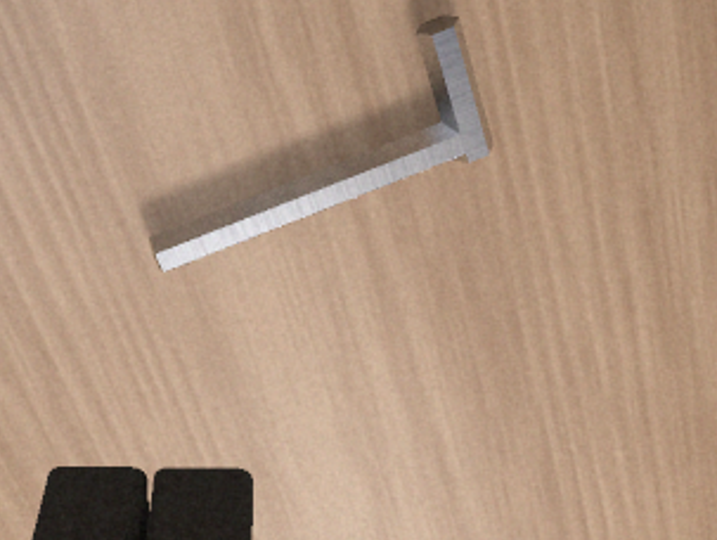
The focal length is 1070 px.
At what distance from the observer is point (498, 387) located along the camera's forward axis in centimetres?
27.9

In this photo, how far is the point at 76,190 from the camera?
0.748ft

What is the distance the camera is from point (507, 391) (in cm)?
28.0

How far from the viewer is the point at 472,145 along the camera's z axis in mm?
235

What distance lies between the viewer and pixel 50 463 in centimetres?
26.1

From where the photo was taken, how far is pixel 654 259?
10.62 inches

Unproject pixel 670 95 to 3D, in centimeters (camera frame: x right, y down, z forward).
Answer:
(7.0, -3.9, 24.9)

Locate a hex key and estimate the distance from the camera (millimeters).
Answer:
[356,171], 232 millimeters

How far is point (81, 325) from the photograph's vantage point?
244 mm

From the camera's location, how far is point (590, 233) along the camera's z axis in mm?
262
